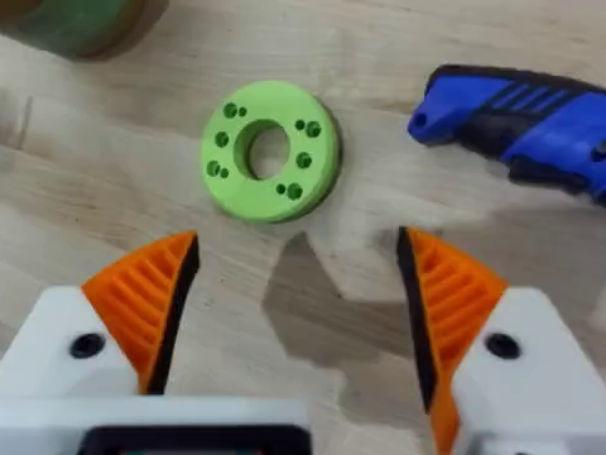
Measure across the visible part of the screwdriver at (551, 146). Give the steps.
Actual span ~ 5.2 cm
Edge pixels: (542, 184), (569, 79)
Apparent span = sqrt((569 - 542)**2 + (184 - 79)**2) = 108 px
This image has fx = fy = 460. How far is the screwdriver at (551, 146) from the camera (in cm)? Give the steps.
Depth = focal length * actual span / apparent span = 460 * 5.2 / 108 = 22.1 cm
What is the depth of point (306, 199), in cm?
27.2
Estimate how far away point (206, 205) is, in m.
0.317
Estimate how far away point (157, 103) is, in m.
0.337
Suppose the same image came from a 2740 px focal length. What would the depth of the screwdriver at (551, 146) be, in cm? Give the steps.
Depth = focal length * actual span / apparent span = 2740 * 5.2 / 108 = 131.9 cm
